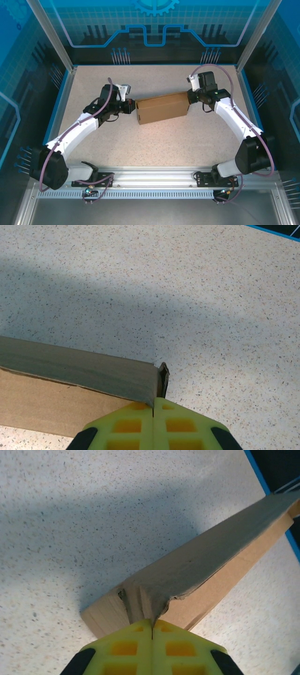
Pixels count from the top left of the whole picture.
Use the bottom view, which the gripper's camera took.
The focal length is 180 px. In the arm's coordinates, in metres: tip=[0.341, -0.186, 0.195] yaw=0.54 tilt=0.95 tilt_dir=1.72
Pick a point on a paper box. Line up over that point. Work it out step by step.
Paper box: pixel (211, 568)
Spot straight below the gripper: (88, 631)
Error right in the image ≈ 0.043 m
Error up in the image ≈ 0.041 m
Image right, in the arm's axes = (cos(yaw), sin(yaw)) = (cos(0.54), sin(0.54)) = (0.858, 0.514)
Image up, in the arm's axes = (-sin(yaw), cos(yaw)) = (-0.514, 0.858)
Move = error right * image right + error up * image up = 0.043 * (0.858, 0.514) + 0.041 * (-0.514, 0.858) = (0.016, 0.057) m
Goal = tip + move = (0.341, -0.186) + (0.016, 0.057) = (0.357, -0.129) m
Length of the move = sqrt(0.016^2 + 0.057^2) = 0.059 m
Already lined up (within 0.02 m)? 0.059 >= 0.02, so no
